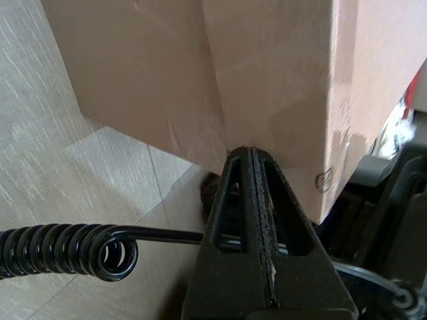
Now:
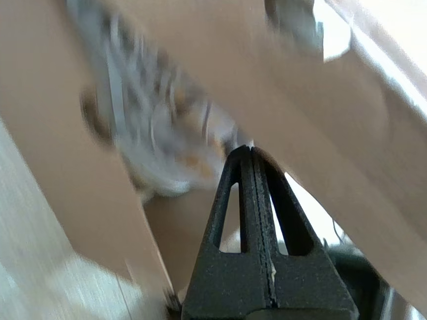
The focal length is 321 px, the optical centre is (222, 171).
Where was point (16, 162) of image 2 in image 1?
out of view
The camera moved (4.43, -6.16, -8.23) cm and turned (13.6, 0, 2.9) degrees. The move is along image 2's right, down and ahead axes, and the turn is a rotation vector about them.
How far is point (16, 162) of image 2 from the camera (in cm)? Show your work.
In image 1: out of view, so can't triangulate
Depth ≈ 26.6 cm
